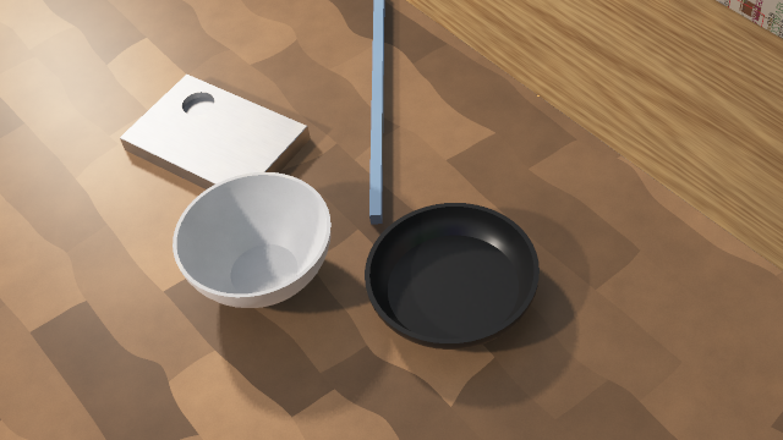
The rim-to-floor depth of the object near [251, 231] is 4.4 centimeters.
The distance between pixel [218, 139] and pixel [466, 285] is 22.9 centimeters.
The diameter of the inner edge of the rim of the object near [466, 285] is 10.7 centimeters.
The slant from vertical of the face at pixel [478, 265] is 90°.
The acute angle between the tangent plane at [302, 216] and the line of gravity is 34°.
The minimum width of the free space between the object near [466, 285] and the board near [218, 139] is 11.3 centimeters.
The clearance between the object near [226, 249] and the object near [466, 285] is 2.6 centimeters.
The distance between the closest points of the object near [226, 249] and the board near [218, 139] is 1.9 centimeters.
